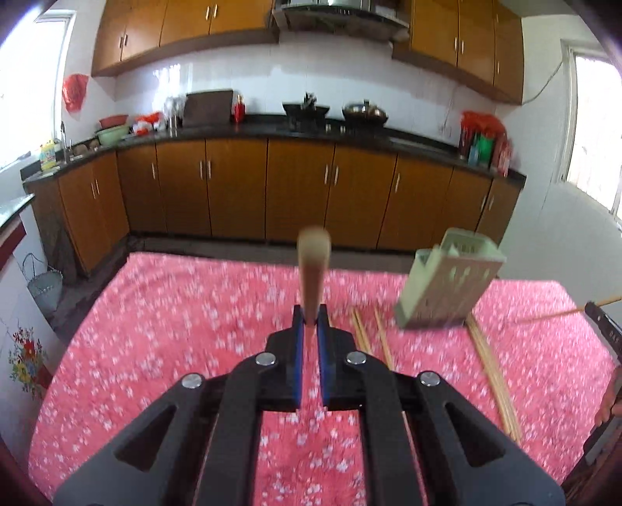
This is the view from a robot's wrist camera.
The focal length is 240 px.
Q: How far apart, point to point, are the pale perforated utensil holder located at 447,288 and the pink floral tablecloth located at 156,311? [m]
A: 0.388 metres
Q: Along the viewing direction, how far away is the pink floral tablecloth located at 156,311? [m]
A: 0.277 metres
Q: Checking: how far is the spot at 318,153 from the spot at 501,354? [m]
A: 1.184 metres
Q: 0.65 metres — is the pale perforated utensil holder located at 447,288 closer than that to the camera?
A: yes
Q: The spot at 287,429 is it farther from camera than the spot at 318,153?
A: no
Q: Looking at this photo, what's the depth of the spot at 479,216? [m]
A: 1.357 metres
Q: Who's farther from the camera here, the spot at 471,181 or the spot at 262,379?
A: the spot at 471,181
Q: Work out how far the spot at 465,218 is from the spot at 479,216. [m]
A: 0.121 metres
